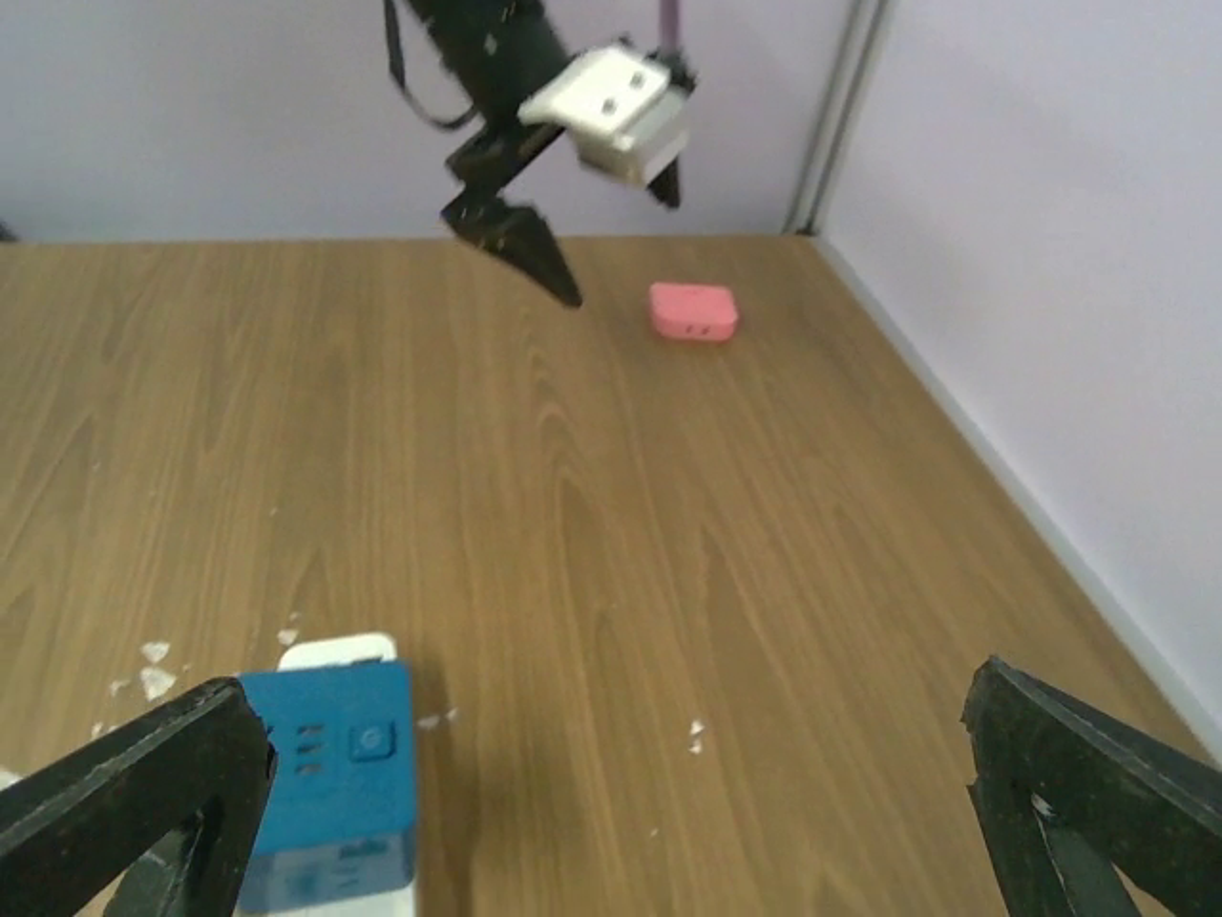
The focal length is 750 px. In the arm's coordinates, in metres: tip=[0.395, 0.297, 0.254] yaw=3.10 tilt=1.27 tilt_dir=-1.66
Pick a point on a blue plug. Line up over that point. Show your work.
Blue plug: pixel (325, 780)
Where the gripper would land: below the picture
Offset right in the picture ≈ -0.069 m
Offset up in the picture ≈ 0.052 m
Picture right, in the arm's axes = (cos(yaw), sin(yaw)) = (cos(3.10), sin(3.10)) = (-0.999, 0.042)
Picture up, in the arm's axes = (-sin(yaw), cos(yaw)) = (-0.042, -0.999)
Move = offset right × picture right + offset up × picture up = -0.069 × (-0.999, 0.042) + 0.052 × (-0.042, -0.999) = (0.067, -0.055) m
Goal = tip + move = (0.395, 0.297) + (0.067, -0.055) = (0.462, 0.242) m
Length of the move = √(0.067² + (-0.055)²) = 0.087 m
Lined up before the move (within 0.02 m)? 0.087 ≥ 0.02, so no
